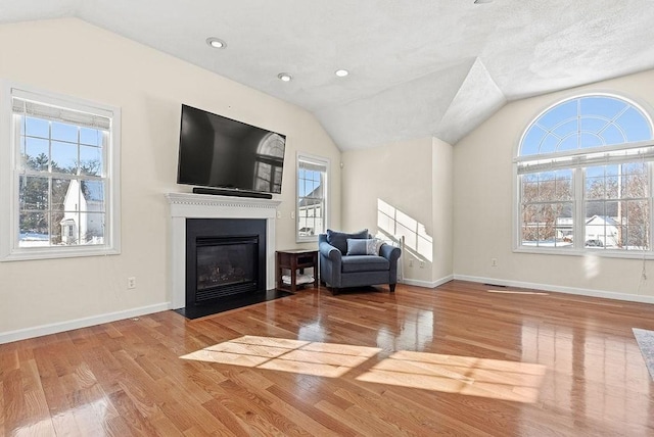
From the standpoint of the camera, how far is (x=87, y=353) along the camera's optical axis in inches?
98.2

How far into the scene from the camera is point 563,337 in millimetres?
2898

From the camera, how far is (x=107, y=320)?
324 centimetres

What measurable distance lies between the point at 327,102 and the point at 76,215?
12.4 ft

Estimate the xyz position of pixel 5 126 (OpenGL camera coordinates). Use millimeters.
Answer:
(-2820, 811, -2721)

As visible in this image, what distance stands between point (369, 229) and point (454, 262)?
167 centimetres

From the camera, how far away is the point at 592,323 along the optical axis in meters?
3.29

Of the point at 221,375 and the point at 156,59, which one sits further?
the point at 156,59

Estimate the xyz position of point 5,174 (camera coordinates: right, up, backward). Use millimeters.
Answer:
(-2816, 389, -2717)

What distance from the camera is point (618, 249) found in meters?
4.32

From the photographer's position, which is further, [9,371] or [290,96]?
[290,96]

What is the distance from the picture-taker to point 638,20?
3150 mm

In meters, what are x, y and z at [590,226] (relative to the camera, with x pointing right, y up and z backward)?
(3.87, -0.11, -4.56)

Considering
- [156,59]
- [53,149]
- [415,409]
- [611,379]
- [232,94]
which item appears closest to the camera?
[415,409]

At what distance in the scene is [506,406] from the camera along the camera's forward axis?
1812 mm

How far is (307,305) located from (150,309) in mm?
1808

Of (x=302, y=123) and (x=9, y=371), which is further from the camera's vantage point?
(x=302, y=123)

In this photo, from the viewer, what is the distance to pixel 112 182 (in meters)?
3.30

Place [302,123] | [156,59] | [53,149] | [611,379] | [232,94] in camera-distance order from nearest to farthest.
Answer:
1. [611,379]
2. [53,149]
3. [156,59]
4. [232,94]
5. [302,123]

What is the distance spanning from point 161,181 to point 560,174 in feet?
18.7

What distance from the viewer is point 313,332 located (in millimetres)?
3018

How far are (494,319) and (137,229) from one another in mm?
4096

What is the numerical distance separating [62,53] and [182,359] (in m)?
3.11
